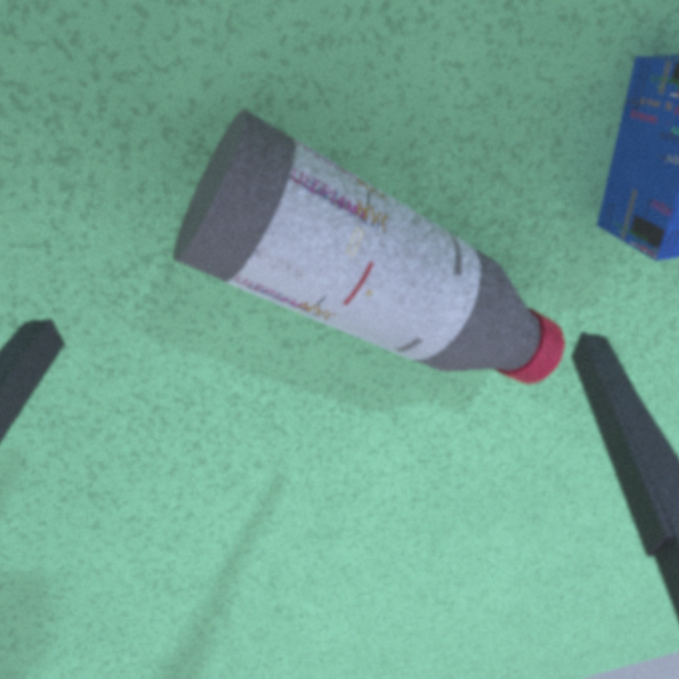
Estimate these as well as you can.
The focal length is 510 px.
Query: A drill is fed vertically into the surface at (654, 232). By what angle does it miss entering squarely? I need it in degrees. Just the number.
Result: 89
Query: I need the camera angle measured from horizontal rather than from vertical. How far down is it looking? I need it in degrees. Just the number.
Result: 54
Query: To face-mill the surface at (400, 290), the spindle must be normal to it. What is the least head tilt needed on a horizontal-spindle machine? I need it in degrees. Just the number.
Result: 79
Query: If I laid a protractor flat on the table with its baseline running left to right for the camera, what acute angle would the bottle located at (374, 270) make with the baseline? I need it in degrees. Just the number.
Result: 32
